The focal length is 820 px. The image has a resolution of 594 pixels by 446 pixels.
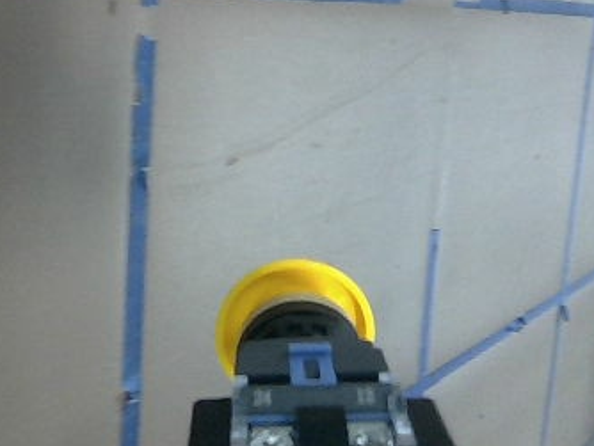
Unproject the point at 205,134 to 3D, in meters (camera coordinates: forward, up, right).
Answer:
(0.329, 0.036, -0.037)

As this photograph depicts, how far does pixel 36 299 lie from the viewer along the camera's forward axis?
279 millimetres

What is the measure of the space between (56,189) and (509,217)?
0.402 metres

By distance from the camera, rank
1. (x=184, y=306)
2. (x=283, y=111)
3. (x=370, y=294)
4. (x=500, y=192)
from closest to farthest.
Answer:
1. (x=184, y=306)
2. (x=283, y=111)
3. (x=370, y=294)
4. (x=500, y=192)

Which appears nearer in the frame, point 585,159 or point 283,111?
point 283,111

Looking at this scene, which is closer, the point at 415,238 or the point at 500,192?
the point at 415,238

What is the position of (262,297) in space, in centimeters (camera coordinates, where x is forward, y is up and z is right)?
(19.8, -1.8, -0.8)

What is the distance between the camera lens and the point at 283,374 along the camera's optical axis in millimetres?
153

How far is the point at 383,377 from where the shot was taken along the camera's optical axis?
0.154 metres

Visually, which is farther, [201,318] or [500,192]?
[500,192]

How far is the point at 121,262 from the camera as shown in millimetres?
307

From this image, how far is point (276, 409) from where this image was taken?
0.143 metres

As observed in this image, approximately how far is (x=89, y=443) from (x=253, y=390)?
0.612ft

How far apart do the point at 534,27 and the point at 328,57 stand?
24.9cm

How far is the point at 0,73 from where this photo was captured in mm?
249

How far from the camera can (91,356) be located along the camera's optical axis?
30.5 cm

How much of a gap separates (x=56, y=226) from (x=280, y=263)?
0.355ft

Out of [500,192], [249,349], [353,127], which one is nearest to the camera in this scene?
[249,349]

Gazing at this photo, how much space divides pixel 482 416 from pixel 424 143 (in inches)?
9.86

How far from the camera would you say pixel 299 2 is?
361 mm

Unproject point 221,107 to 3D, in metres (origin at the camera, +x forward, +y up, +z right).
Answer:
(0.334, 0.047, -0.031)

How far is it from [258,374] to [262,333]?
2.7cm

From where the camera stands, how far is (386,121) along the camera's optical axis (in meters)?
0.441
